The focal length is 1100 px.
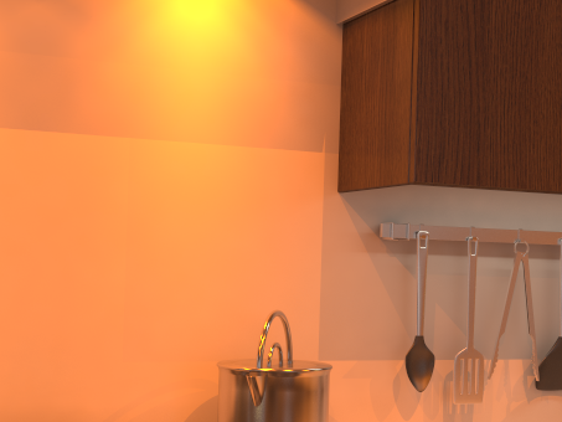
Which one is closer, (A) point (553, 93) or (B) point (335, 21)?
(A) point (553, 93)

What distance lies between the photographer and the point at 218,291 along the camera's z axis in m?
1.92

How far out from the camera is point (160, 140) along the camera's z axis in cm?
190

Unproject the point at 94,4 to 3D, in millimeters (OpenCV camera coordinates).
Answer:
(-306, -341, 1866)

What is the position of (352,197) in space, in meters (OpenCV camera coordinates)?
(0.13, -0.02, 2.02)

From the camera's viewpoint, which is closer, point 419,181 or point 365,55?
point 419,181

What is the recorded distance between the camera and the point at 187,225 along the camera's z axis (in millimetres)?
1907

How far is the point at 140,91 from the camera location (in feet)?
6.19

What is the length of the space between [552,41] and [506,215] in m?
0.43

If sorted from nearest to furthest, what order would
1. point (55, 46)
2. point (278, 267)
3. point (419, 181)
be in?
point (419, 181)
point (55, 46)
point (278, 267)

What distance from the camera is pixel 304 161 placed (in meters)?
1.98

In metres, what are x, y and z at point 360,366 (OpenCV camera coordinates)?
(0.15, 0.29, 2.01)

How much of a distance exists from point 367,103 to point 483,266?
0.43m

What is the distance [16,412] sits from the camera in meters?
1.80

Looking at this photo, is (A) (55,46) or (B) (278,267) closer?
(A) (55,46)

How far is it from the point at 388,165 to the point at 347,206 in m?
0.22

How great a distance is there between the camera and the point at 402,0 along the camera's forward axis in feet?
5.87

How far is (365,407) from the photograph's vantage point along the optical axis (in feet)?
6.60

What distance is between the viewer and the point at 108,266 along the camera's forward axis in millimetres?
1858

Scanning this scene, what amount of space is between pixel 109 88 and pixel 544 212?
0.88 metres

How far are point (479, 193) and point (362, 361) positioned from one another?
1.32 ft

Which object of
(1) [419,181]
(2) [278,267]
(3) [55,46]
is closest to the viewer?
(1) [419,181]

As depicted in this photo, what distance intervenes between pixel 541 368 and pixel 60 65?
3.46 ft
